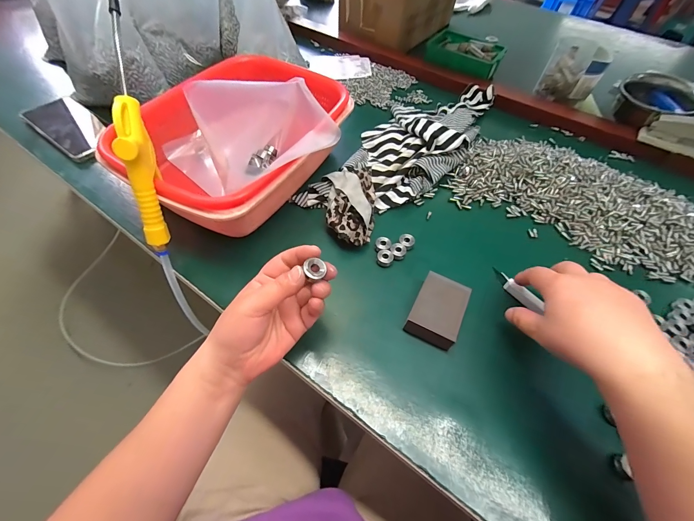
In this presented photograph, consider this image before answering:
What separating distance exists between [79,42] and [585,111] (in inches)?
34.10

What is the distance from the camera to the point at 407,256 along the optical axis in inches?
15.05

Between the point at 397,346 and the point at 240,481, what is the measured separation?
0.280 meters

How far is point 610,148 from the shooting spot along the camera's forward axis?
1.721 ft

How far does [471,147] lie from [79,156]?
1.933 feet

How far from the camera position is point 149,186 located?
0.298m

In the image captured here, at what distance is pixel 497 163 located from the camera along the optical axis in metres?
0.461

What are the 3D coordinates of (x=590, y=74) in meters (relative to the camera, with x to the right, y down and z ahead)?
(0.434, -0.332, 0.545)

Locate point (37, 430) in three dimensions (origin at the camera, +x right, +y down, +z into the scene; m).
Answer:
(-1.272, 0.699, 1.254)

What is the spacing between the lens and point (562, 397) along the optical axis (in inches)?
11.48

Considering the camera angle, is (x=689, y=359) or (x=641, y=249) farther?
(x=641, y=249)

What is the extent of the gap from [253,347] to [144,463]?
0.385 ft

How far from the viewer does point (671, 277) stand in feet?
1.244

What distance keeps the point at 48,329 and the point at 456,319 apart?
167.5cm

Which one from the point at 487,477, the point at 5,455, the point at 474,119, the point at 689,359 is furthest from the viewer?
the point at 5,455

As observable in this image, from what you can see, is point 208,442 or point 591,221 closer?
point 208,442

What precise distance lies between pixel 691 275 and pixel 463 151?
0.326m

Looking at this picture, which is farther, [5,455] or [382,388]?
[5,455]

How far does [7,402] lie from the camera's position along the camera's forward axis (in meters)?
1.194

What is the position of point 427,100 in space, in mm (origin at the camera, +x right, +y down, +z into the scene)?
(155, -309, 591)

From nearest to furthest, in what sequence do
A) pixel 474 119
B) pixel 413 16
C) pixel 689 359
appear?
pixel 689 359, pixel 474 119, pixel 413 16

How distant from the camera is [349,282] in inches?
14.36

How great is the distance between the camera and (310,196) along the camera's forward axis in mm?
420
